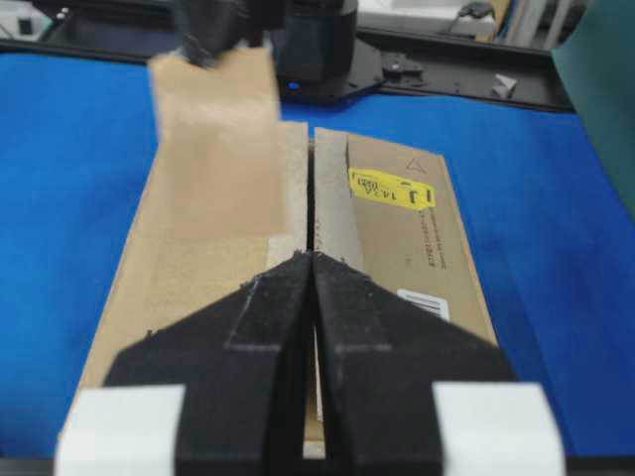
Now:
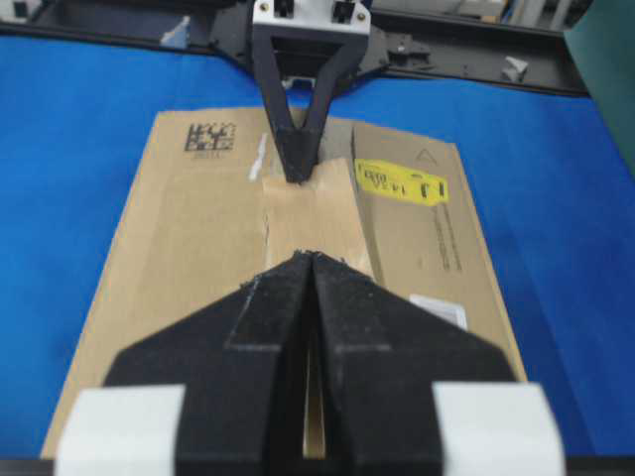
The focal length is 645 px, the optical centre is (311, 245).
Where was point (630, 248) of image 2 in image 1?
[609, 254]
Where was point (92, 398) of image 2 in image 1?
on the gripper
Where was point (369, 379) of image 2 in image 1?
on the gripper
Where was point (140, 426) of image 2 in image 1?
on the gripper
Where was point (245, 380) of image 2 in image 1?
on the gripper
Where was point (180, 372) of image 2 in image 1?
on the gripper
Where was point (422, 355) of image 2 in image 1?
on the gripper
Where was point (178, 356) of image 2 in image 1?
on the gripper
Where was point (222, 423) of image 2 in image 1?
on the gripper
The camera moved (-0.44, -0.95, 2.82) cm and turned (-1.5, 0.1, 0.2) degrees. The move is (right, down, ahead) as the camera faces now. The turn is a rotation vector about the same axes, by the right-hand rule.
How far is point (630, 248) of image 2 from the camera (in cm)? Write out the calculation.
Match in image 1: (609, 254)
Lens distortion: small
Corrected for the turn = (609, 254) rotated by (1.5, -0.1, -0.2) degrees = (608, 236)
Shift in x = 608 - 630 = -22 px
Pixels from centre = 608 - 311 = 297 px
Depth = (focal length × move right - pixels from centre × move ahead) / shift = (645 × (-0.44) - 297 × 2.82) / (-22) = (-283.8 - 837.54) / (-22) = -1121.34 / (-22) = 51.0 cm
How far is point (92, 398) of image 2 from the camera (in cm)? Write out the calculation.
Match in image 1: it moves with the camera, so can't triangulate
Depth by eye ≈ 8.3 cm
